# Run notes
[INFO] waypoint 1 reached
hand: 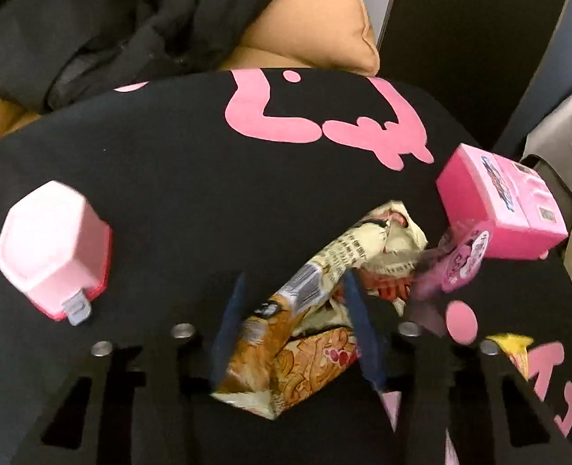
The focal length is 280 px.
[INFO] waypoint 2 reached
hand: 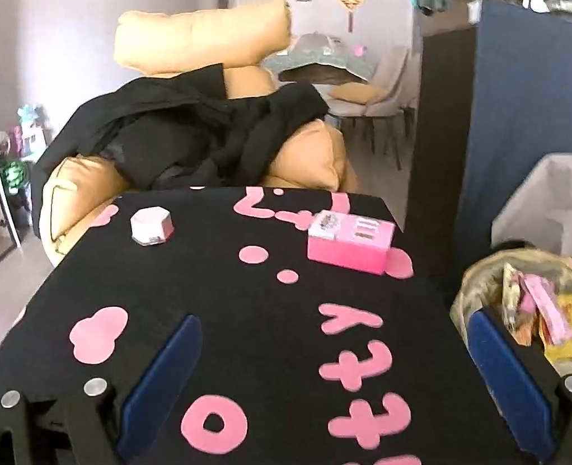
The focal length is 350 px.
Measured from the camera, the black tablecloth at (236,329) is 35.6 centimeters away.
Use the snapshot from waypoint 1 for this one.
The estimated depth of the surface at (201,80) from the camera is 22.0 centimeters.
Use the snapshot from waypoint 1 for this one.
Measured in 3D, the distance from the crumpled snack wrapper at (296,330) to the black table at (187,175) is 11.9 centimeters.
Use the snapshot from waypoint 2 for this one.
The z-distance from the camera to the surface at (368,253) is 43.4 centimeters.
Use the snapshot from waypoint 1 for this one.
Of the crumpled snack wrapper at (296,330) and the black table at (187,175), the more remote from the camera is the black table.
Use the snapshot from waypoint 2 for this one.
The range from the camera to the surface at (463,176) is 56.1 centimeters.
